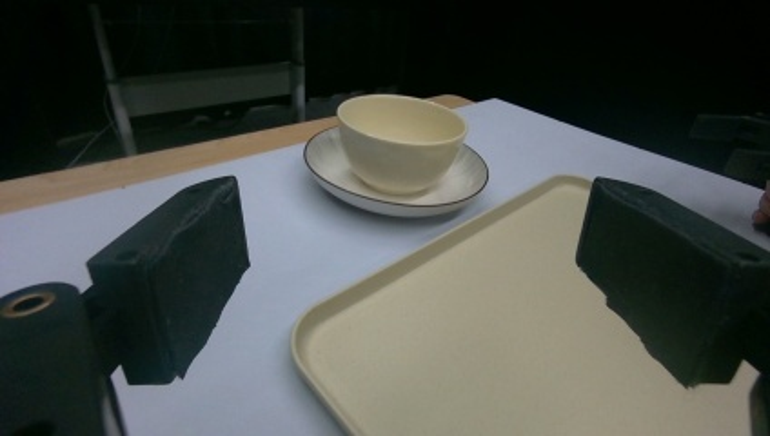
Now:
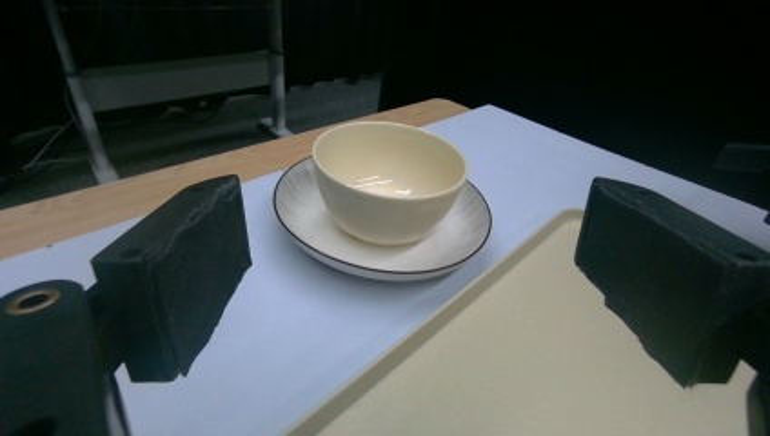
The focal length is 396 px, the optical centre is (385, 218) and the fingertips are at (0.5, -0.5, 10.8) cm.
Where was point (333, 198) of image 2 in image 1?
[354, 150]
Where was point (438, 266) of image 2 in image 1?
[441, 202]
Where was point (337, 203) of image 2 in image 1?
[358, 153]
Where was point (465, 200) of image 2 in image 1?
[468, 163]
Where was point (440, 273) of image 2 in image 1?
[441, 210]
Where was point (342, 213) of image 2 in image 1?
[361, 163]
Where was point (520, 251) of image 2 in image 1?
[513, 200]
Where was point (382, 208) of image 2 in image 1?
[394, 154]
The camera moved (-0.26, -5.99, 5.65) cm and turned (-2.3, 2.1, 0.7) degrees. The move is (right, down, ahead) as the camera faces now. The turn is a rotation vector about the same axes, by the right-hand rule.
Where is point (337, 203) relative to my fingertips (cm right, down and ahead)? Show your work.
Match in image 1: (358, 153)
Lens distortion: small
With the camera's turn undone = (358, 153) rotated by (2.3, -2.1, -0.7) degrees = (342, 137)
Disparity in y = 137 - 203 = -66 px
Pixels from centre = 137 - 218 = -81 px
Depth = (focal length * move down - pixels from centre * move ahead) / disparity = (396 * (-5.99) - (-81) * 5.65) / (-66) = (-2372.04 - (-457.65)) / (-66) = -1914.39 / (-66) = 29.0 cm
Right of the camera = (x - centre x) * depth / focal length = (337 - 385) * 29.0 / 396 = -3.5 cm
Down from the camera = (y - centre y) * depth / focal length = (203 - 218) * 29.0 / 396 = -1.1 cm
Offset = (right, down, depth) - fingertips = (-3.5, -1.1, 29.0) - (0.5, -0.5, 10.8) = (-4.0, -0.6, 18.2) cm
If I closed now, would that point be between the fingertips? no
